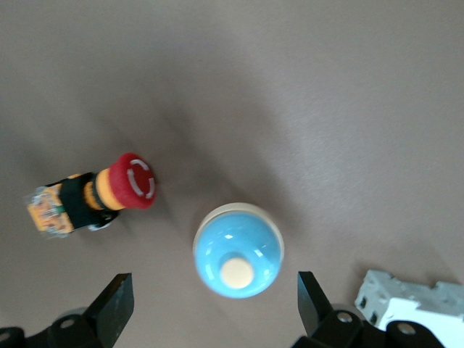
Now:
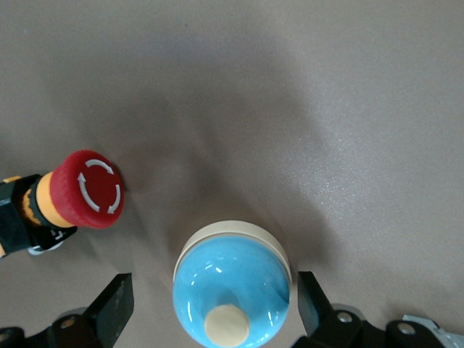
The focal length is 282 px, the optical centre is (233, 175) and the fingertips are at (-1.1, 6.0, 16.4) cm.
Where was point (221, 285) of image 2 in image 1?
[231, 246]
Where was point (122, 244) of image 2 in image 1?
[153, 223]
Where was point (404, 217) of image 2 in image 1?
[364, 196]
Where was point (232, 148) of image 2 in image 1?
[225, 148]
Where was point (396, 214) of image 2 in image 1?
[358, 194]
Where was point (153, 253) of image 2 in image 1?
[176, 230]
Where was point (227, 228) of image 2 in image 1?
[232, 207]
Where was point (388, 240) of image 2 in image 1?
[353, 213]
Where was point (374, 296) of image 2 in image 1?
[344, 257]
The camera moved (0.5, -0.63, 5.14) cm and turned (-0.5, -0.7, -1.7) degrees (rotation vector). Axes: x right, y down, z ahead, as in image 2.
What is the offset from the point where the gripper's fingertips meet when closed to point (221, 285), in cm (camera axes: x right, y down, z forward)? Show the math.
Match in image 1: (231, 246)
Lens distortion: small
Without the rotation = (231, 246) rotated by (0.5, 0.7, 1.7) degrees = (232, 243)
Shift in y = 243 - 285 = -42 px
Pixels from centre = 243 - 175 = 68 px
Depth = (focal length * move down - pixels from centre * move ahead) / shift = (282 * (-0.63) - 68 * 5.14) / (-42) = (-177.66 - 349.52) / (-42) = -527.18 / (-42) = 12.6 cm
Right of the camera = (x - centre x) * depth / focal length = (221 - 233) * 12.6 / 282 = -0.5 cm
Down from the camera = (y - centre y) * depth / focal length = (285 - 175) * 12.6 / 282 = 4.9 cm
From the fingertips = (right, down, depth) - fingertips = (-0.5, 4.9, 12.6) - (-1.1, 6.0, 16.4) = (0.6, -1.1, -3.8) cm
Between the fingers? maybe
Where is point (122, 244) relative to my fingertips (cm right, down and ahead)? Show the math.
Match in image 1: (153, 223)
Lens distortion: small
Without the rotation = (153, 223) rotated by (0.5, 0.7, 1.7) degrees = (155, 218)
Shift in x = 155 - 122 = 33 px
Pixels from centre = 155 - 233 = -78 px
Depth = (focal length * move right - pixels from centre * move ahead) / shift = (282 * 0.5 - (-78) * 5.14) / 33 = (141 - (-400.92)) / 33 = 541.92 / 33 = 16.4 cm
Right of the camera = (x - centre x) * depth / focal length = (122 - 233) * 16.4 / 282 = -6.5 cm
Down from the camera = (y - centre y) * depth / focal length = (244 - 175) * 16.4 / 282 = 4.0 cm
From the fingertips = (right, down, depth) - fingertips = (-6.5, 4.0, 16.4) - (-1.1, 6.0, 16.4) = (-5.4, -2.0, 0.0) cm
Between the fingers? no
